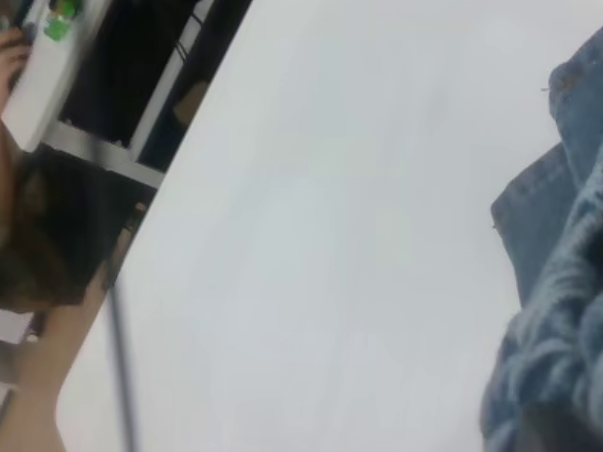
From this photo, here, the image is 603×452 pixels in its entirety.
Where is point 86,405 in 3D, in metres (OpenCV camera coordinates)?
(-0.181, 0.151, 0.775)

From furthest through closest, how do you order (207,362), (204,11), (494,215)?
1. (204,11)
2. (207,362)
3. (494,215)

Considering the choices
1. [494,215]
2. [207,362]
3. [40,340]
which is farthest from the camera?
[40,340]

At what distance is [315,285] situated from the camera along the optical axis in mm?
568

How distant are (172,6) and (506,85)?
4.211ft

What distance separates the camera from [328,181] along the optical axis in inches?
23.49

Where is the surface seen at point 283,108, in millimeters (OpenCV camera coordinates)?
(-13, -86, 674)

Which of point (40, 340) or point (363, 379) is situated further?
point (40, 340)

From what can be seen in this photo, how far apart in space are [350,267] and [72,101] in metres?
1.275

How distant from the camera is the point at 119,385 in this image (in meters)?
0.736

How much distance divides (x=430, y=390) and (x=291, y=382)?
11.4 centimetres

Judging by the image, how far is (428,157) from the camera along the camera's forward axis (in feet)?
1.726

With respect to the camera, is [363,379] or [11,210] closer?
[363,379]

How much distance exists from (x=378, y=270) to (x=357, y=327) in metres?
0.035

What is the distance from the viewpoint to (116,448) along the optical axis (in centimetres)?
70.7

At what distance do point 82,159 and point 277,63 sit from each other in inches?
44.47

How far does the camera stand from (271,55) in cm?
71.7

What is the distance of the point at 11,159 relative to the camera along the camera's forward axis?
72.50 inches

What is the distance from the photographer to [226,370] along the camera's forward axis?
61.7 cm

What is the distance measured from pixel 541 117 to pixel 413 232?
92 mm

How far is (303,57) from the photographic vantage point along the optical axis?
67.7cm

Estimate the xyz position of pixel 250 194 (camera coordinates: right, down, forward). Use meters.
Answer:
(-0.037, -0.023, 0.669)

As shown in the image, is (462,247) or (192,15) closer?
(462,247)
